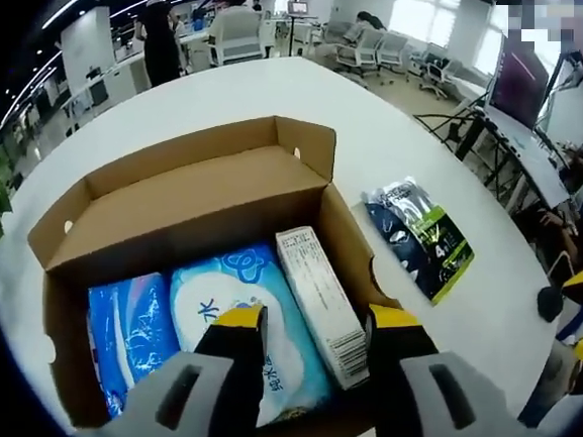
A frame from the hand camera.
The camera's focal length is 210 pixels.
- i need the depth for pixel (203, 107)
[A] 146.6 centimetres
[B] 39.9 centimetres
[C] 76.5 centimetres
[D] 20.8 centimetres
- [B]
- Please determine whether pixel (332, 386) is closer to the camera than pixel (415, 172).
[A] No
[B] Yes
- [B]
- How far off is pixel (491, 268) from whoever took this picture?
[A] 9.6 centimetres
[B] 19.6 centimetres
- [B]
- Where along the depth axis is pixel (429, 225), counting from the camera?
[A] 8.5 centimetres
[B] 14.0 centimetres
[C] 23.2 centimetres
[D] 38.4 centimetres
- [C]
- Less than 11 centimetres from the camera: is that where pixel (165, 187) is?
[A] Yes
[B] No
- [B]
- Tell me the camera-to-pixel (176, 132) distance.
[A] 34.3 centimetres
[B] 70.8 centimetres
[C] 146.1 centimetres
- [A]
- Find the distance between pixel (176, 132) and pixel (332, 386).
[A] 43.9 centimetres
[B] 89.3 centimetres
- [A]
